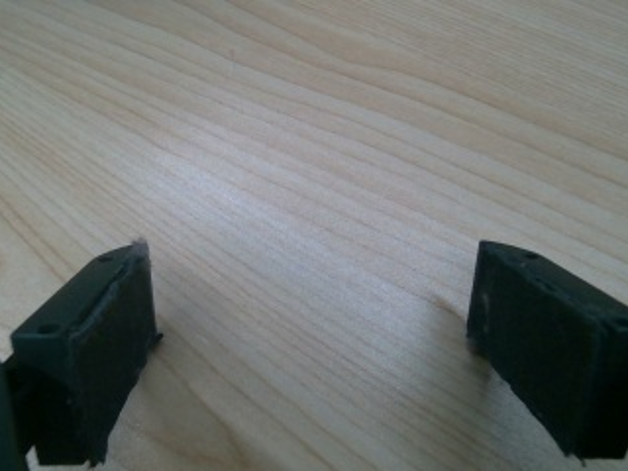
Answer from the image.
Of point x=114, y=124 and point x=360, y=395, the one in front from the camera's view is point x=360, y=395.
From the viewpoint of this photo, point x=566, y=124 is 7.3 inches away.
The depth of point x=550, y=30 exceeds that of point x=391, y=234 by 2.3 inches.
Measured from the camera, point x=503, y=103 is 7.5 inches away.
